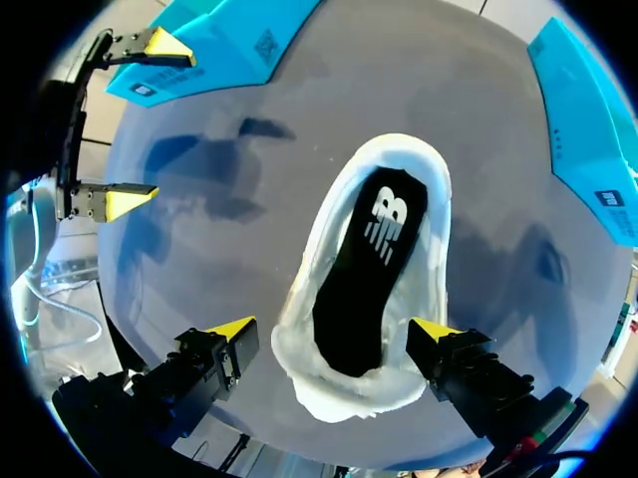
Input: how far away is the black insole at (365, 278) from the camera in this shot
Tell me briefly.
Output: Maybe 174 mm.
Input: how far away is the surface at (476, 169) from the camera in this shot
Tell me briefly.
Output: Maybe 180 mm.
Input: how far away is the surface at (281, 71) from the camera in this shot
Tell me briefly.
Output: Maybe 202 mm.
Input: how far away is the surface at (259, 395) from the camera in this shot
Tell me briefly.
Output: Maybe 258 mm.
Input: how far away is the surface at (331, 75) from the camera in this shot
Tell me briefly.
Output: Maybe 193 mm.
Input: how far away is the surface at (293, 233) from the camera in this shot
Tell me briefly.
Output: Maybe 220 mm.
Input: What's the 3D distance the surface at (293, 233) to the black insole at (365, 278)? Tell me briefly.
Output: ~92 mm
